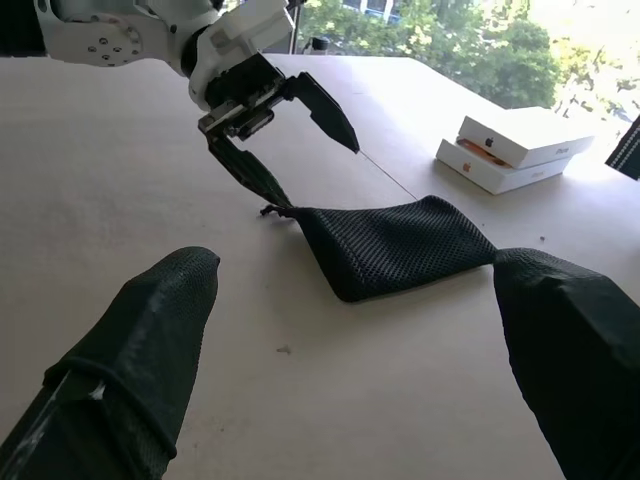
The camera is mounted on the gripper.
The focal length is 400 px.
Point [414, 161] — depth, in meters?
0.476 m.
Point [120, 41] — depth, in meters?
0.278 m.
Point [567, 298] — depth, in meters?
0.067 m.
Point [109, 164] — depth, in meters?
0.358 m.
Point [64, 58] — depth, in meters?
0.278 m.
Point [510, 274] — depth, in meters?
0.087 m.
